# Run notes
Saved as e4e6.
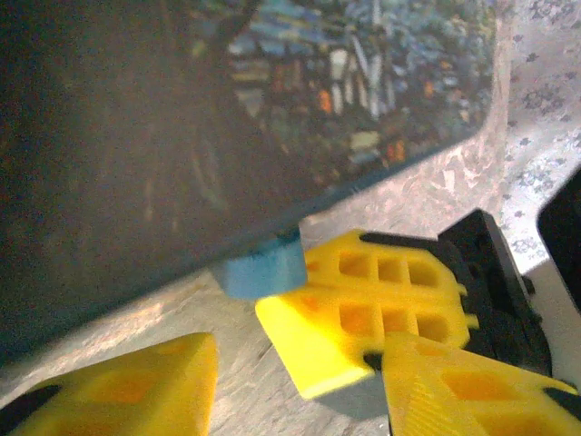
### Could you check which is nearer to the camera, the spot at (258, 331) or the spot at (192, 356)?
spot at (192, 356)

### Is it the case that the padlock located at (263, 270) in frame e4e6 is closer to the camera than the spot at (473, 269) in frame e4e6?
Yes.

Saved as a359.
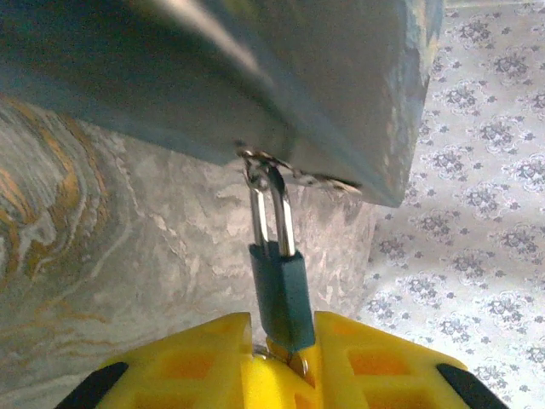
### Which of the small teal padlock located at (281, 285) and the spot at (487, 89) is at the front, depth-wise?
small teal padlock located at (281, 285)

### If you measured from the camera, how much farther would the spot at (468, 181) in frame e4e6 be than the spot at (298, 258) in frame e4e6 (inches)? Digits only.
10.7

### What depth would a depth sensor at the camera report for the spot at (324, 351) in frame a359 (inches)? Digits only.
2.7

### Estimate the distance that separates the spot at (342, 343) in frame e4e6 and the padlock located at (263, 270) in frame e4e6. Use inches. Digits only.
1.2

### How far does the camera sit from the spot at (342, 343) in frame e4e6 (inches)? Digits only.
3.9

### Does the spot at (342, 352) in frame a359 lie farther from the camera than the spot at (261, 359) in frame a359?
No.

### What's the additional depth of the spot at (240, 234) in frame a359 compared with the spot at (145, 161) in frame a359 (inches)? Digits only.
2.6

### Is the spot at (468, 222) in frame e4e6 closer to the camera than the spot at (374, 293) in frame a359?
Yes.

